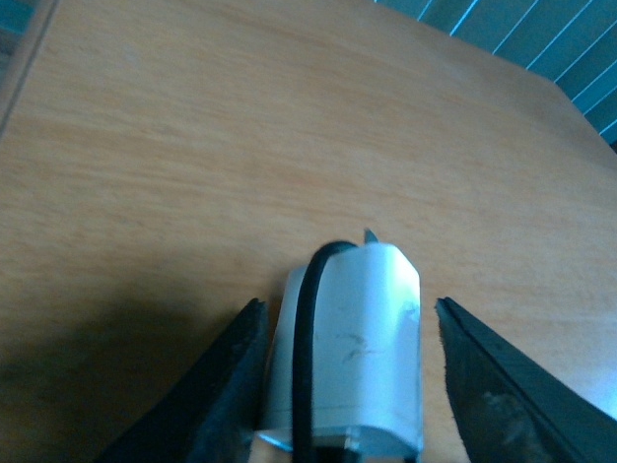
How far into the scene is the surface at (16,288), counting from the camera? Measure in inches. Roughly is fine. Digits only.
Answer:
4
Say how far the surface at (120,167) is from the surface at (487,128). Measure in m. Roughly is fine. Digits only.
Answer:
0.25
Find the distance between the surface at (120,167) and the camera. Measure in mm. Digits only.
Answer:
127
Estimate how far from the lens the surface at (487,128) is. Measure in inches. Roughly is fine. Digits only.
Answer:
11
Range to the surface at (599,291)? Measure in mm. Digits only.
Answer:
211
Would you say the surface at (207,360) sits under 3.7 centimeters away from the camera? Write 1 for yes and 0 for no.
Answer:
0
